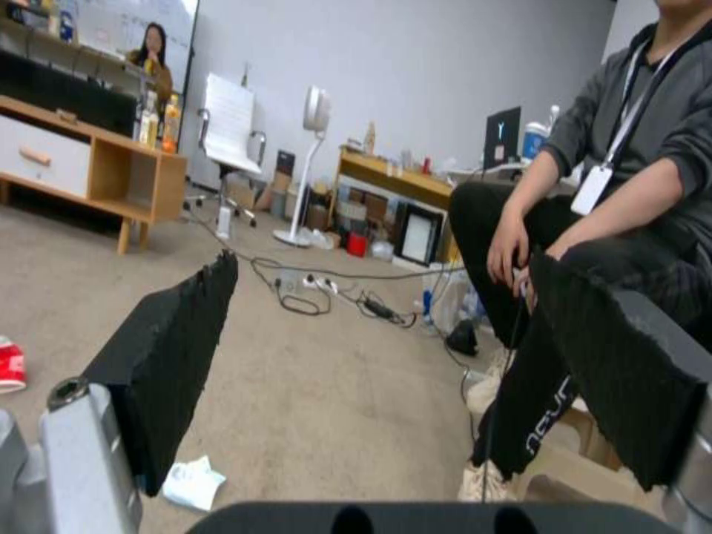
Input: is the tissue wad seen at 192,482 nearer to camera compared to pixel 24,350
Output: yes
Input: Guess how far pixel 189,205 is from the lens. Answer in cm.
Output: around 315.2 cm
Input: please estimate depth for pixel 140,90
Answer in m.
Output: around 3.054 m
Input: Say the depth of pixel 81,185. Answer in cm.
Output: around 161.6 cm
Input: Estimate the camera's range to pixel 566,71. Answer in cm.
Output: around 479.2 cm
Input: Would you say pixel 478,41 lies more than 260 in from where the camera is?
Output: no
